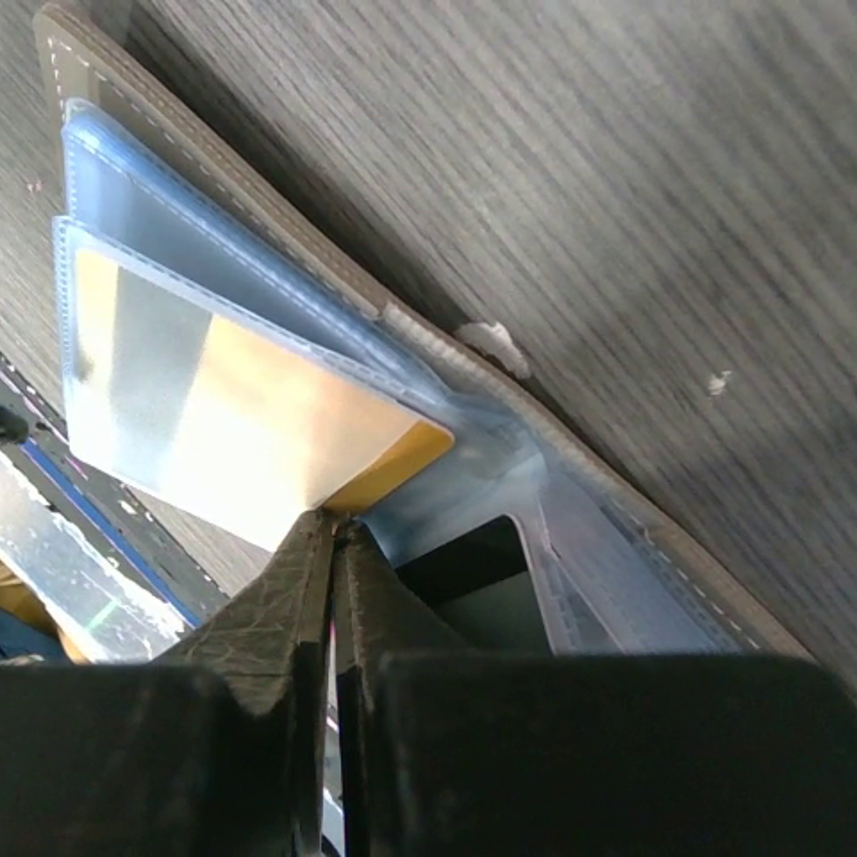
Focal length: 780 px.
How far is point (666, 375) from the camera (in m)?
0.081
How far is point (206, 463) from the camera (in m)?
0.144
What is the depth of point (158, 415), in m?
0.136
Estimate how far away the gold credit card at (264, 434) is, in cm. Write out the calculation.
Actual span ≈ 6.0 cm
Edges: (61, 333), (387, 495)
Span in the image = sqrt((387 - 61)^2 + (495 - 333)^2) = 364 px
Depth = focal length * actual span / span in the image = 780 * 6.0 / 364 = 12.9 cm
